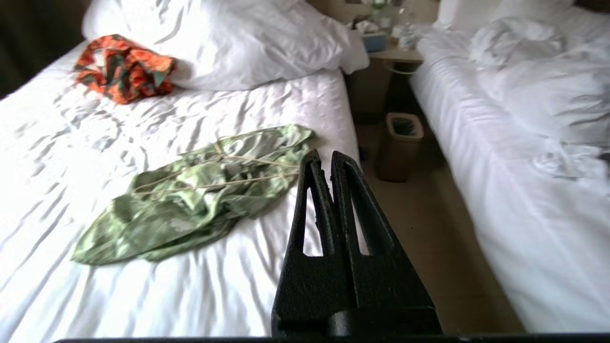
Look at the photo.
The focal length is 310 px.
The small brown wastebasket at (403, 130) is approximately 7 in in width.
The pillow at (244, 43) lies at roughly 42 in from the camera.
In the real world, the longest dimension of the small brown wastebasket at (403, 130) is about 15 in.
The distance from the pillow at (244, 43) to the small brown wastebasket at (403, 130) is 37 in.
